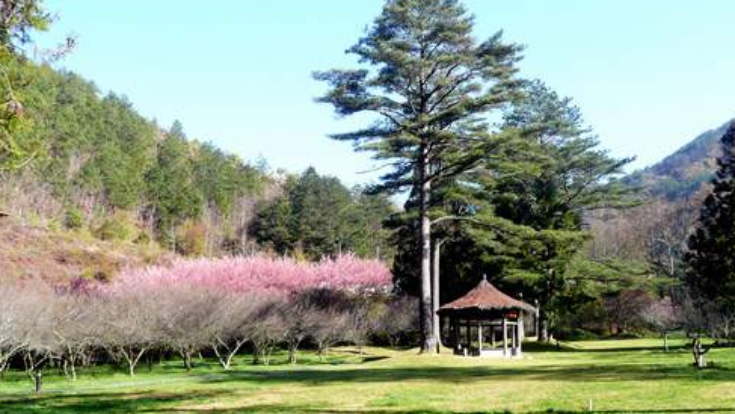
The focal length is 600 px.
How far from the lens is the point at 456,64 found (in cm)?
2906

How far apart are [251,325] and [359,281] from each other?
790 inches

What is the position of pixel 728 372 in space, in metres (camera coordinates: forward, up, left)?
(15.03, -4.07, -8.87)

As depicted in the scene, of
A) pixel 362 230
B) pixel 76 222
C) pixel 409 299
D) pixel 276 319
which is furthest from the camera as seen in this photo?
pixel 362 230

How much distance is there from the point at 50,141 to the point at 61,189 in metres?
6.10

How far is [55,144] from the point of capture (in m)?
65.1

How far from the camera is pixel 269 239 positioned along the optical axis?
73093mm

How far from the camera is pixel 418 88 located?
3110cm

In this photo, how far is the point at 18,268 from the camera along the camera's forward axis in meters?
40.3

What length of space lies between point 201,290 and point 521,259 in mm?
19903

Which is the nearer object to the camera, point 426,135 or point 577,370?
point 577,370

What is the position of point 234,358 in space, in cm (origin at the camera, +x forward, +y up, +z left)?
(3170, -808, 708)

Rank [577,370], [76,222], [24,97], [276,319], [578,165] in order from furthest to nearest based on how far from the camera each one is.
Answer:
[76,222] → [578,165] → [276,319] → [577,370] → [24,97]

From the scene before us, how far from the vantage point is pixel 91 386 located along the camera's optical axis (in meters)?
18.2

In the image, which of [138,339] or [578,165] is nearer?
[138,339]

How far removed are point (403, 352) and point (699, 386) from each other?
726 inches

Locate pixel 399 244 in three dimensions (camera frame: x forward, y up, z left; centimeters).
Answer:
(4001, -246, -209)

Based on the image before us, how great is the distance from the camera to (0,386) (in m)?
19.3

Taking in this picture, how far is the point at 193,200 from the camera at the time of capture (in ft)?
228

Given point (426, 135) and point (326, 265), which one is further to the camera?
point (326, 265)

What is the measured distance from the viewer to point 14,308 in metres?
20.3

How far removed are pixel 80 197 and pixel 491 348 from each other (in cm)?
5139

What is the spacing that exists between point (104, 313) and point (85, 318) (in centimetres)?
98
